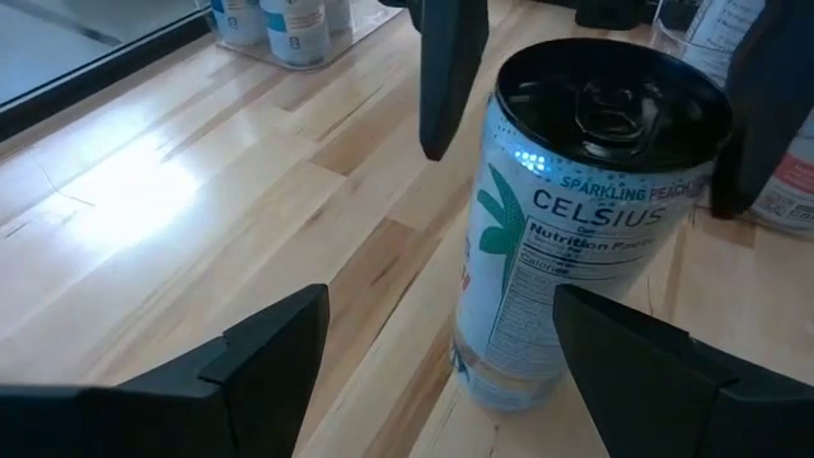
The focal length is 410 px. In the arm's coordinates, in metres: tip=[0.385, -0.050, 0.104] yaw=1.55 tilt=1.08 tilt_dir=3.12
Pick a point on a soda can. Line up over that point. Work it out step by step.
Soda can: at (303, 55)
Spot straight below the gripper: (432, 434)
Error right in the picture: about -0.114 m
Error up in the picture: about 0.336 m
Picture right, in the arm's axes = (cos(yaw), sin(yaw)) = (cos(1.55), sin(1.55)) = (0.021, 1.000)
Picture up, in the arm's axes = (-sin(yaw), cos(yaw)) = (-1.000, 0.021)
Move = error right * picture right + error up * picture up = -0.114 * (0.021, 1.000) + 0.336 * (-1.000, 0.021) = (-0.338, -0.107) m
Goal = tip + move = (0.385, -0.050) + (-0.338, -0.107) = (0.047, -0.157) m
Length of the move = sqrt((-0.338)^2 + (-0.107)^2) = 0.355 m
Lined up to begin with (within 0.02 m)? 0.355 >= 0.02, so no
